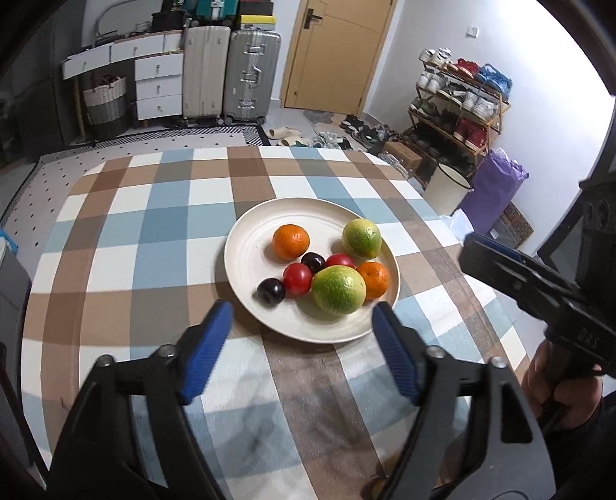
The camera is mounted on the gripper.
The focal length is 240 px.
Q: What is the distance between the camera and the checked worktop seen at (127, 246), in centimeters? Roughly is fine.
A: About 23 centimeters.
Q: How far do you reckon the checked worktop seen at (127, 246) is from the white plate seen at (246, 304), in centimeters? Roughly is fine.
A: About 17 centimeters.
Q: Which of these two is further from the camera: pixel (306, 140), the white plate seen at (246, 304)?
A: Pixel (306, 140).
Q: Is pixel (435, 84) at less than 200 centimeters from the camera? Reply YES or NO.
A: YES.
